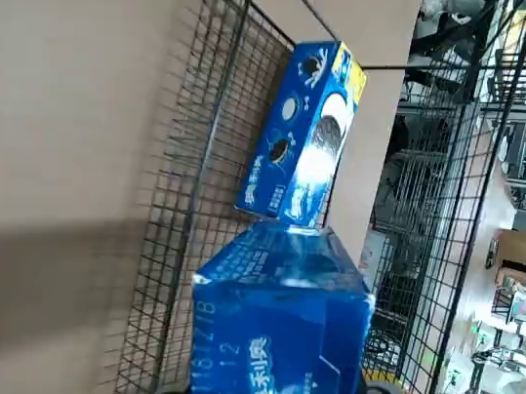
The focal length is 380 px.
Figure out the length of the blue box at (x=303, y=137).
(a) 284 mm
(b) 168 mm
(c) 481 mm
b
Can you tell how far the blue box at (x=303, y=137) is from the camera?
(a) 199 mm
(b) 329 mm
b
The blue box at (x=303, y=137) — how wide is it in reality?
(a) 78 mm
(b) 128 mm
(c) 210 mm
a
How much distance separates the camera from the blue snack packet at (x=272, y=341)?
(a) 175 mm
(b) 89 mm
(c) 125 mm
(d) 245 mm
b
